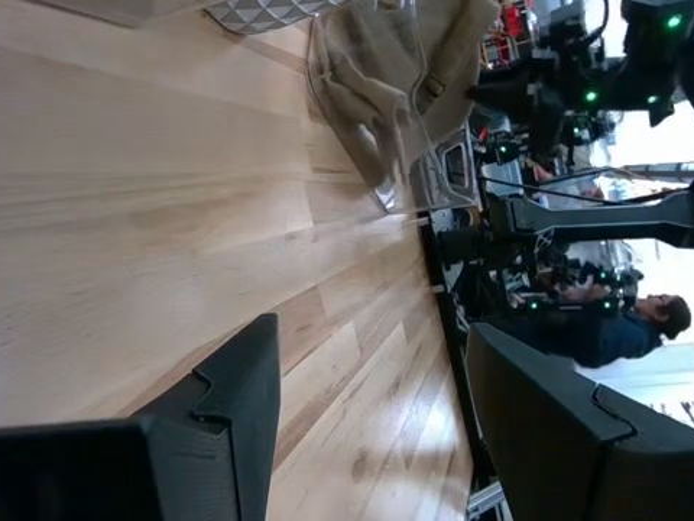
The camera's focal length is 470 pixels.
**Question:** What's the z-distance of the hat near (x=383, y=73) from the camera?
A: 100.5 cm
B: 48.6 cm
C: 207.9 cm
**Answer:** B

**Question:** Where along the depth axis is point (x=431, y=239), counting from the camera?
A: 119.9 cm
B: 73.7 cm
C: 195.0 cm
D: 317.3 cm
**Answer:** B

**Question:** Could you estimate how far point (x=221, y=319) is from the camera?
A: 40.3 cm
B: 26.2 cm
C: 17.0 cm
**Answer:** B

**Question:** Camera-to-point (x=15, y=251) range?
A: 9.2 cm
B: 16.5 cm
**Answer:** B

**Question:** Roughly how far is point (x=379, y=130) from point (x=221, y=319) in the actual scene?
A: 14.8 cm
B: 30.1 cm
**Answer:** B

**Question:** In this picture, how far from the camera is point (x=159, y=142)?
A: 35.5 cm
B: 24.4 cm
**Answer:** B

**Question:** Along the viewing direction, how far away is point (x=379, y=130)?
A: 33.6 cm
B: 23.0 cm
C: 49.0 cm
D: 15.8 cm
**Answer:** C

